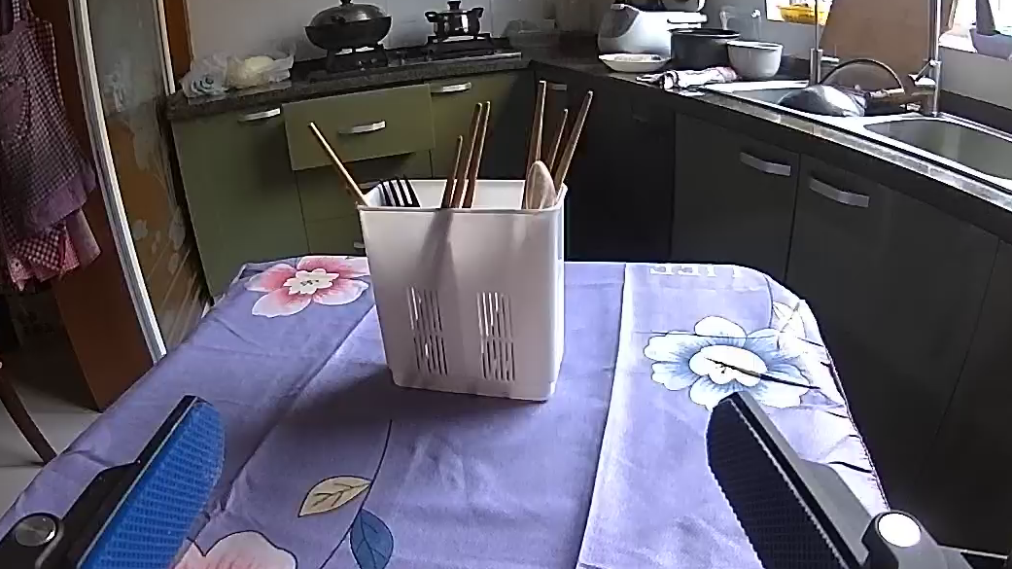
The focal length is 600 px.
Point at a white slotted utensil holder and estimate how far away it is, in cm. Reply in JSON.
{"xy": [469, 285], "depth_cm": 42.6}
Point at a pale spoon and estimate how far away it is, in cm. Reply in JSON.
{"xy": [539, 183], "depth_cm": 39.9}
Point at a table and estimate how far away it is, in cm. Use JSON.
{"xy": [464, 523], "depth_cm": 34.6}
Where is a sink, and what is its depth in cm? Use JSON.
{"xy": [959, 149], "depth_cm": 88.4}
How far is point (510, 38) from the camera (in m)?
2.535
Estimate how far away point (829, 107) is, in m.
1.071
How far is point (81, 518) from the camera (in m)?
0.071
